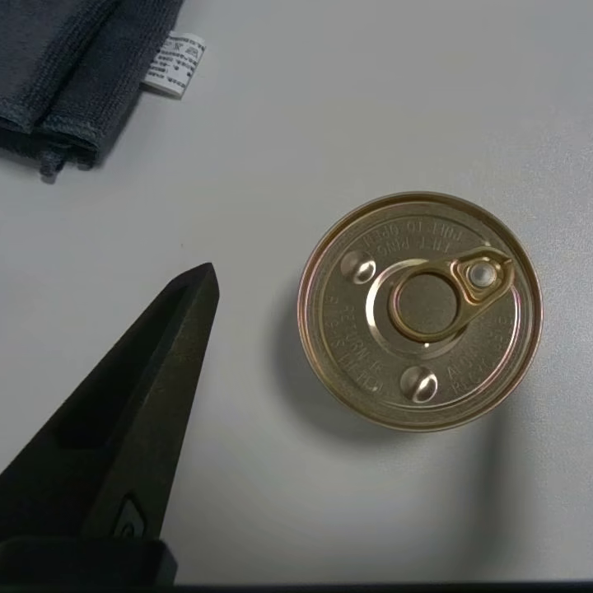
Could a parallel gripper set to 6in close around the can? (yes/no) yes
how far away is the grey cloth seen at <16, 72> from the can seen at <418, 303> 6.5in
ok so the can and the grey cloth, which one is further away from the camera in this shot the grey cloth
